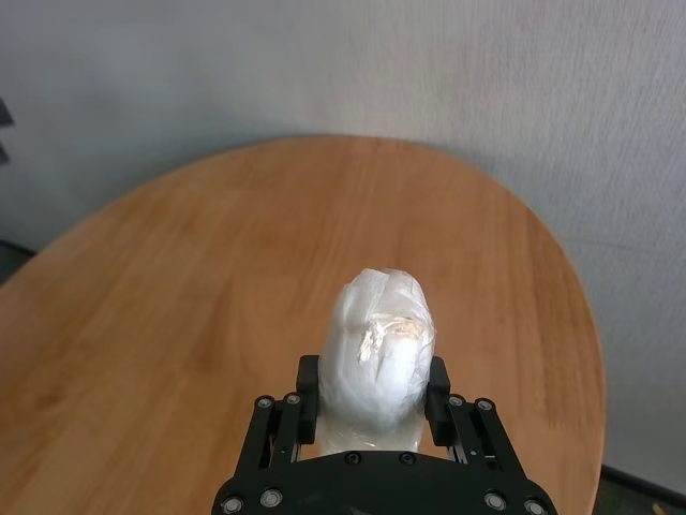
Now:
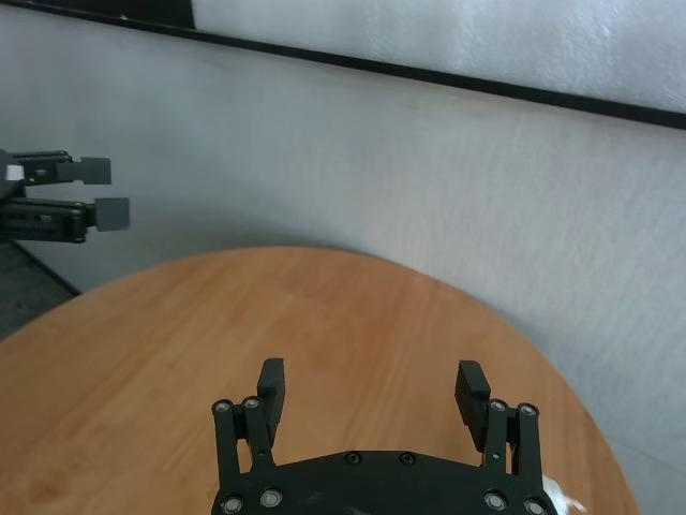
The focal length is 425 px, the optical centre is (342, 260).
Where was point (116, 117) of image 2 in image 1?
[37, 79]
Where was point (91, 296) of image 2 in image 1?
[53, 247]
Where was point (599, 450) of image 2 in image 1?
[540, 239]
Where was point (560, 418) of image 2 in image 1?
[502, 223]
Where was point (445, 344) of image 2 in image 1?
[388, 191]
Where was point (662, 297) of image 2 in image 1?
[585, 74]
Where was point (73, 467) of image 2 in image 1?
[66, 378]
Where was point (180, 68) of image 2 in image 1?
out of view
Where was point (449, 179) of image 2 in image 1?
[351, 22]
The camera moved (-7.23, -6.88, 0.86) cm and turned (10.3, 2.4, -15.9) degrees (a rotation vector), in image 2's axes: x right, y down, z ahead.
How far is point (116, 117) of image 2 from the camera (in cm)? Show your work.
Same point in image 1: (37, 79)
Lens distortion: small
Without the rotation = (37, 79) rotated by (-10.3, -2.4, 15.9) degrees = (82, 86)
Parallax in x = 82 - 116 = -34 px
Pixels from centre = 82 - 342 = -260 px
Depth = (focal length * move right - pixels from centre * move ahead) / parallax = (425 * (-7.23) - (-260) * 0.86) / (-34) = (-3072.75 - (-223.6)) / (-34) = -2849.15 / (-34) = 83.8 cm
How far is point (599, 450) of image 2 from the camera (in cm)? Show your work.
Same point in image 1: (540, 239)
Lens distortion: small
Without the rotation = (540, 239) rotated by (-10.3, -2.4, 15.9) degrees = (510, 367)
Parallax in x = 510 - 599 = -89 px
Pixels from centre = 510 - 342 = 168 px
Depth = (focal length * move right - pixels from centre * move ahead) / parallax = (425 * (-7.23) - 168 * 0.86) / (-89) = (-3072.75 - 144.48) / (-89) = -3217.23 / (-89) = 36.1 cm
